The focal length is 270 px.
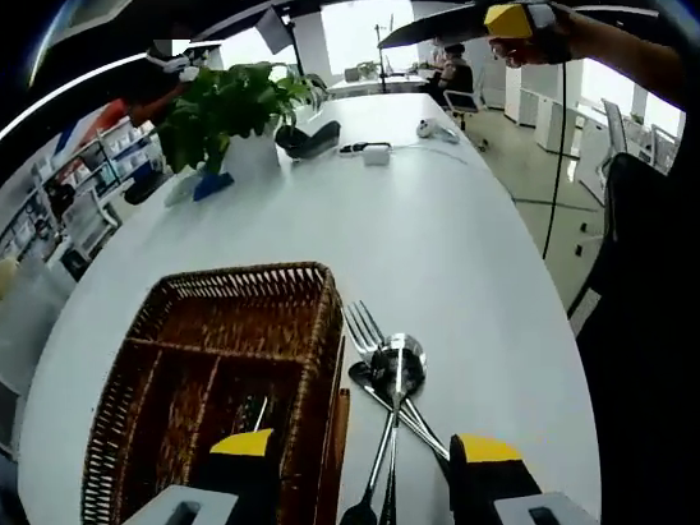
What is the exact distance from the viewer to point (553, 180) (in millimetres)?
1816

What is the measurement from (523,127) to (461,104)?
6.220 feet

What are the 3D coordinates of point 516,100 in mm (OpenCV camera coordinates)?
(2412, -2614, 2977)

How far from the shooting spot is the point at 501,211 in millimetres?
353

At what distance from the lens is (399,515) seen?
0.390 feet

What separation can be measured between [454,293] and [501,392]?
0.369 ft

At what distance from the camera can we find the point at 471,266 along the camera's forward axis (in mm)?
281

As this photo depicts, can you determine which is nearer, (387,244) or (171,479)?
(171,479)

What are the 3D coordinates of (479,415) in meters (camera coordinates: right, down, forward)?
(0.099, 0.114, 0.164)

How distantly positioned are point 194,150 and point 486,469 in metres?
0.654

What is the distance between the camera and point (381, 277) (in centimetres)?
29.1

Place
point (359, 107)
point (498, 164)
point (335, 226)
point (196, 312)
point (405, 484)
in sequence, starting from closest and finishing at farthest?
point (405, 484) < point (196, 312) < point (335, 226) < point (359, 107) < point (498, 164)

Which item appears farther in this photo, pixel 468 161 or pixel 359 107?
pixel 359 107

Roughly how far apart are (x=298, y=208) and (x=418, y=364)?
0.329 metres

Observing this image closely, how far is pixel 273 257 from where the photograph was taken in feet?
1.162

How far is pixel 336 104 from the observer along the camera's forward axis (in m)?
1.367

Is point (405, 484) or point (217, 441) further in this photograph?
point (217, 441)

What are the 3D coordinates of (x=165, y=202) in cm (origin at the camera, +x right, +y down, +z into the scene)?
(-55.8, -20.5, 66.6)

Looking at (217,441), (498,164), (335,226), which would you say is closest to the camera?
(217,441)

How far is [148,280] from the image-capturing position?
0.399m

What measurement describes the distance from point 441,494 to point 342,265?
0.840ft

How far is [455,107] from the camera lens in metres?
2.159

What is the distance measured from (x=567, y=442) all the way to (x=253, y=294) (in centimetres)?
34.4
